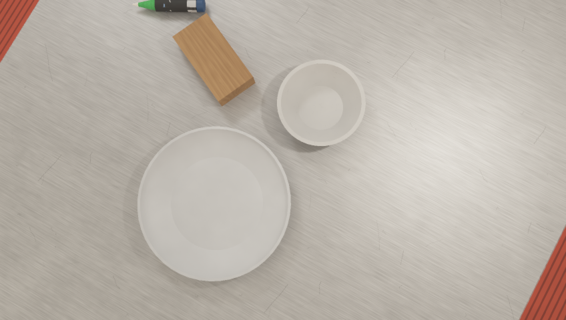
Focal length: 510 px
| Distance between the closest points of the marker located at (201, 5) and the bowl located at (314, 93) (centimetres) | 14.6 |
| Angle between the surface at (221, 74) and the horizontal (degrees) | 0 |
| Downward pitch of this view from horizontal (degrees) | 82 |
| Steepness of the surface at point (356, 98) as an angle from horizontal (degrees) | 55 |
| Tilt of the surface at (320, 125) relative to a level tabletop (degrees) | 1 |
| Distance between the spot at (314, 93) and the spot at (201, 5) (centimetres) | 18.5 |
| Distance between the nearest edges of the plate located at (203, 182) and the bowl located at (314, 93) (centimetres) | 3.1 |
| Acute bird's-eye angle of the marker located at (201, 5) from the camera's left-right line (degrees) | 2 |
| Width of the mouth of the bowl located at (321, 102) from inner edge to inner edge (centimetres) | 9.8 |
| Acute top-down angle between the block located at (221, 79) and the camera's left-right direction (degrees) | 55 |
